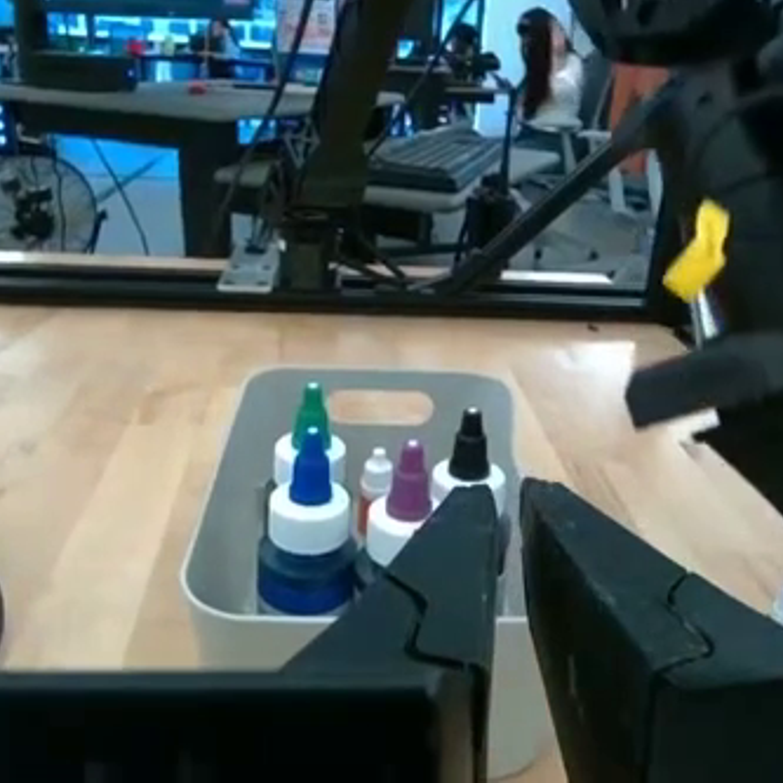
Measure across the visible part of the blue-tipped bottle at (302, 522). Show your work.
Real size ≈ 2.8 cm
Edges: (269, 522), (351, 522)
Size in the image = 351 - 269 = 82 px
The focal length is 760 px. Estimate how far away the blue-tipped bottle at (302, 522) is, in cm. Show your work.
Depth = focal length × real size / size in the image = 760 × 2.8 / 82 = 26.0 cm
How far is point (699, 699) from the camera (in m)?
0.053
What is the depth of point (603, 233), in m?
3.550
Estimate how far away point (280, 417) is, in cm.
41.1
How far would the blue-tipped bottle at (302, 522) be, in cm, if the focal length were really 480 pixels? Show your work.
Depth = focal length × real size / size in the image = 480 × 2.8 / 82 = 16.4 cm
